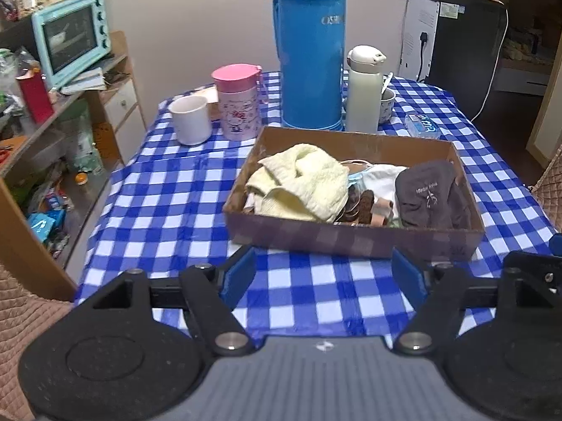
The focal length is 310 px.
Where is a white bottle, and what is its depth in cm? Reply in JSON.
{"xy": [364, 59], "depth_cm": 53.2}
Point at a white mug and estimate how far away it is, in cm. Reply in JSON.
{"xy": [189, 112], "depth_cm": 55.9}
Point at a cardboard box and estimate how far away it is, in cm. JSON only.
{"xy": [364, 241], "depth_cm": 38.4}
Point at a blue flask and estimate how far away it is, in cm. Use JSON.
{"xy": [310, 8], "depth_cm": 47.5}
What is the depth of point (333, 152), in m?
0.56
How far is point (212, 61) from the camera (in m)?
1.22
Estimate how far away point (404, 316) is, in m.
0.34
